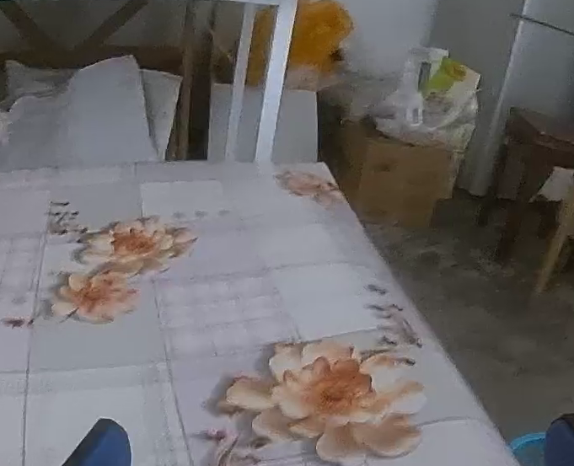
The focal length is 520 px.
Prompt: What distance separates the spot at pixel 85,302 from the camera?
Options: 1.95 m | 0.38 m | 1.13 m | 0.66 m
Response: 0.38 m

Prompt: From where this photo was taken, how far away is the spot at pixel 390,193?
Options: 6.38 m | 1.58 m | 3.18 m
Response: 1.58 m

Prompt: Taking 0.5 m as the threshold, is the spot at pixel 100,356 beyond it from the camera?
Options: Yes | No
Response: No

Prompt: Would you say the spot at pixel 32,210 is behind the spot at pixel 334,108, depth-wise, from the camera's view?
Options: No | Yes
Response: No

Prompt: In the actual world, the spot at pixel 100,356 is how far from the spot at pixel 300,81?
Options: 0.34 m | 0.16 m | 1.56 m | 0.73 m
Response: 1.56 m

